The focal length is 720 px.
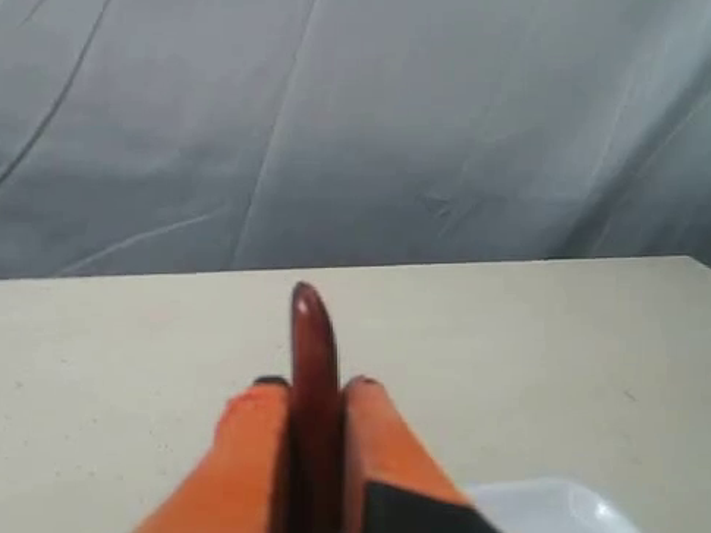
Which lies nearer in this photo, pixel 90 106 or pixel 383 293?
pixel 90 106

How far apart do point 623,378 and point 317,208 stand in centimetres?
29.6

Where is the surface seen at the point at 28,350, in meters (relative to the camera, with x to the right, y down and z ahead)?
(-0.163, 0.042, 0.354)

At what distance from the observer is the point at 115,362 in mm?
372

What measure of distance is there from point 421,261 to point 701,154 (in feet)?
1.470

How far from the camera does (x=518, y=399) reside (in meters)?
0.491

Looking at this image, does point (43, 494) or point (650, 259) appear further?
point (650, 259)

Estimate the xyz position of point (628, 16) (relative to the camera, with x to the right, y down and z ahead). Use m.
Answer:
(0.278, -0.257, 0.754)

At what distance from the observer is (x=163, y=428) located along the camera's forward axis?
0.345 metres

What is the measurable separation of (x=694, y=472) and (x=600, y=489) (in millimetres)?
94

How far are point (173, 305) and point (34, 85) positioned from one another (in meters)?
0.183

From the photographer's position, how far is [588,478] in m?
0.439

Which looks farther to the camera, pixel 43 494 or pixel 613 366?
pixel 613 366

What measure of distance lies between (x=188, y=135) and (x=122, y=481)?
31.7cm

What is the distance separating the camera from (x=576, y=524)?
394 millimetres

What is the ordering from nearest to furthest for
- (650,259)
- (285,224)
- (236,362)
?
(236,362) → (285,224) → (650,259)

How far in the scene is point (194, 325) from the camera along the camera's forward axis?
427mm

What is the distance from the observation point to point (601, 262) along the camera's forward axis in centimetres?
81.2

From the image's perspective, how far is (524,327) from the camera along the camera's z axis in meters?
0.593

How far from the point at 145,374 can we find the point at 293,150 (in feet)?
0.984

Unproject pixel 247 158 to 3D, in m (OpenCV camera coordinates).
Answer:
(-0.091, -0.091, 0.599)

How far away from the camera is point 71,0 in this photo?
456 mm

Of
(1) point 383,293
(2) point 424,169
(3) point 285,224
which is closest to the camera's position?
(1) point 383,293
